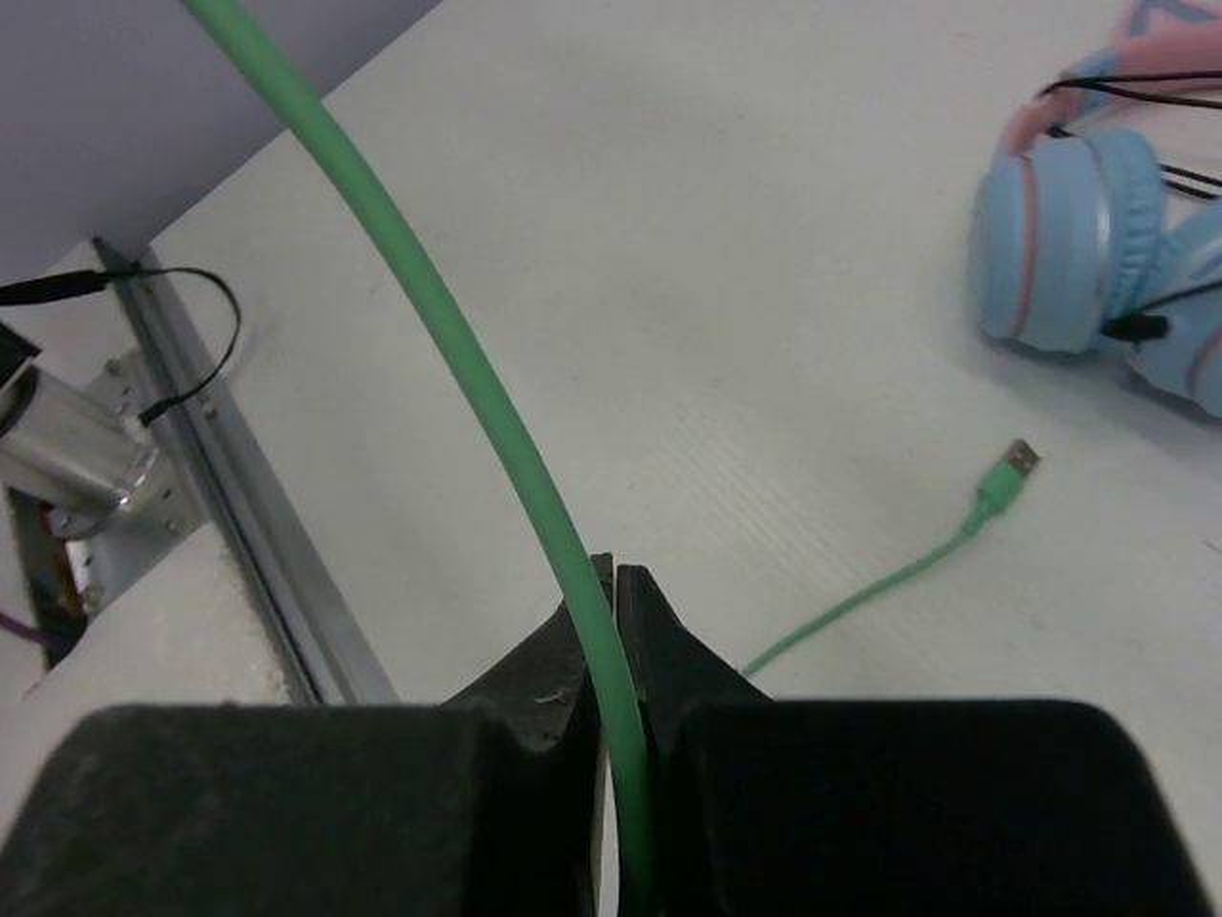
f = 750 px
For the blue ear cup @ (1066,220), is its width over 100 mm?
No.

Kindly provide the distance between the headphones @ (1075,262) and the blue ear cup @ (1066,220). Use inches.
0.6 in.

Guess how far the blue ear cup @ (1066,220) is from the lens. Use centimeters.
25.3 cm.

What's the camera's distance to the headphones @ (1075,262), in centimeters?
25.3 cm.

